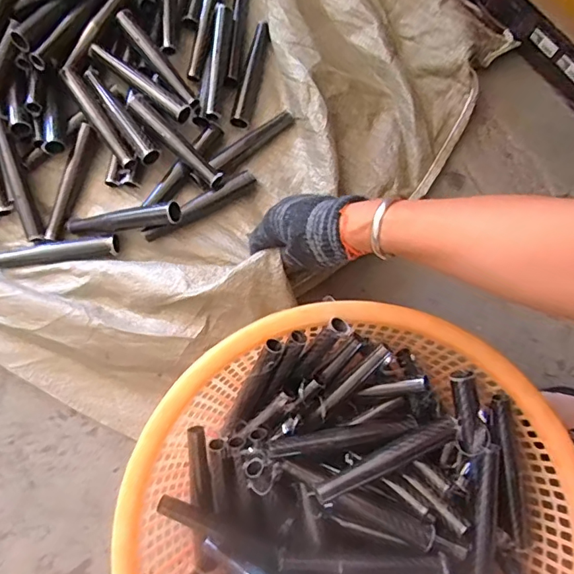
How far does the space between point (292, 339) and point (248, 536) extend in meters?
0.195

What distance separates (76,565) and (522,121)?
29.37 inches

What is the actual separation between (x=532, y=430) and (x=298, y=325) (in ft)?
0.773

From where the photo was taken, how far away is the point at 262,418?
0.473m

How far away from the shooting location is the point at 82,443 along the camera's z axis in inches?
21.38

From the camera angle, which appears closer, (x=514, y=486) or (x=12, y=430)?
(x=514, y=486)

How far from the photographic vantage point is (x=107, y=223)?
55.7cm

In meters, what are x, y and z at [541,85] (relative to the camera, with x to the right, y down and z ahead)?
(0.330, -0.262, 0.648)

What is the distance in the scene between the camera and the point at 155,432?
16.92 inches

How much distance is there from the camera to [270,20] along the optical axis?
62.9 cm

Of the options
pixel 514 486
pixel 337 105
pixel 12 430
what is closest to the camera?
pixel 514 486

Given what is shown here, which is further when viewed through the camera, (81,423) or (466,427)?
(81,423)

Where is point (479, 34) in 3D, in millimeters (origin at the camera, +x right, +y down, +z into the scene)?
(243, -319, 627)

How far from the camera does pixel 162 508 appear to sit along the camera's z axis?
455 millimetres

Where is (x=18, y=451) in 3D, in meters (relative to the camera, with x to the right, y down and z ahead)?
(-0.300, 0.183, 0.539)

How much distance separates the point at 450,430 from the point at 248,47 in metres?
0.522

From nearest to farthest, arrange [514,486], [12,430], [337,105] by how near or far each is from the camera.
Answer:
[514,486], [12,430], [337,105]

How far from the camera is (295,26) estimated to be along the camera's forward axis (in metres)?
0.611

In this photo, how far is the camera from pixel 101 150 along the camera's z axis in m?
0.587

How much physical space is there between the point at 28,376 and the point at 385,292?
0.422m

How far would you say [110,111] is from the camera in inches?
22.75

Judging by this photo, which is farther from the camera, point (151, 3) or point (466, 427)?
point (151, 3)

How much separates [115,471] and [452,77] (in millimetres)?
623
